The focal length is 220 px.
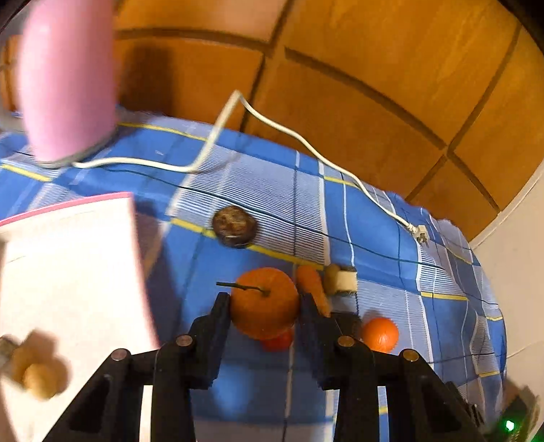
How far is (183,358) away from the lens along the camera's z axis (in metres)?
0.061

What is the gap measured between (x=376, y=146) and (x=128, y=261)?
1.375ft

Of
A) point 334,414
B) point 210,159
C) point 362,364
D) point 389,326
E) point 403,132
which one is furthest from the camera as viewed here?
point 403,132

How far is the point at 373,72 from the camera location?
10.62 inches

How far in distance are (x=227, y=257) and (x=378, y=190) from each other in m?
0.345

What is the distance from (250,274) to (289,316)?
3.0 centimetres

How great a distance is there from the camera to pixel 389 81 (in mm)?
276

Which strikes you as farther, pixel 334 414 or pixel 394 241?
pixel 394 241

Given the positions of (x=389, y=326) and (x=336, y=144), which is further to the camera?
(x=336, y=144)

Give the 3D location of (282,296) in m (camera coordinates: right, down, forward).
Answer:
(0.005, 0.038, 0.106)

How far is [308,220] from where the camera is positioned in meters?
0.274

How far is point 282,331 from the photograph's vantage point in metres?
0.108

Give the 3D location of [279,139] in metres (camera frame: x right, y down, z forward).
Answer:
(0.014, -0.145, 0.373)

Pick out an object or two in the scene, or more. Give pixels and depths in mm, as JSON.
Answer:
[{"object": "white chunk", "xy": [347, 281], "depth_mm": 200}, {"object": "stemmed orange fruit", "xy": [264, 308], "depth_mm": 101}]

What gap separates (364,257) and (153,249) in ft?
0.800

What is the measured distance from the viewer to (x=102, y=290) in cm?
12.9

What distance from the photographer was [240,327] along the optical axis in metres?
0.106

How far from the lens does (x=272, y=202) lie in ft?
0.879
